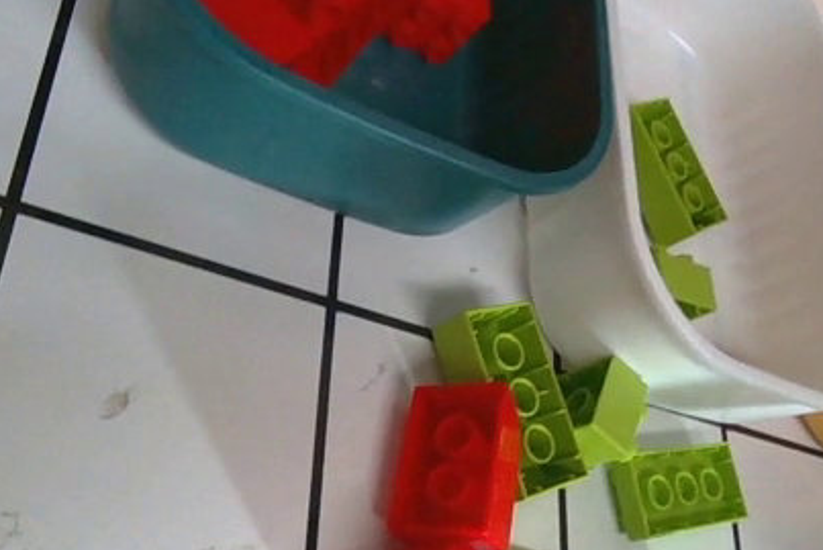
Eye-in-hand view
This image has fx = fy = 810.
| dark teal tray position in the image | (348, 162) |
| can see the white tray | Y. |
